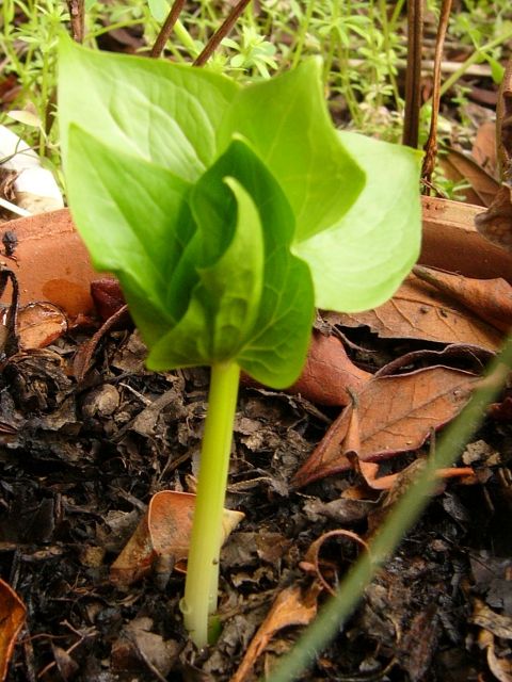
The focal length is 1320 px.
Of the curled dry leaf located at <390, 418> and the green plant sprout located at <229, 230>, nearest the camera position is the green plant sprout.
A string stretched from the green plant sprout located at <229, 230> to the curled dry leaf located at <390, 418> would measure four inches.
The estimate for the length of the thick green stem located at <209, 503> is two inches.
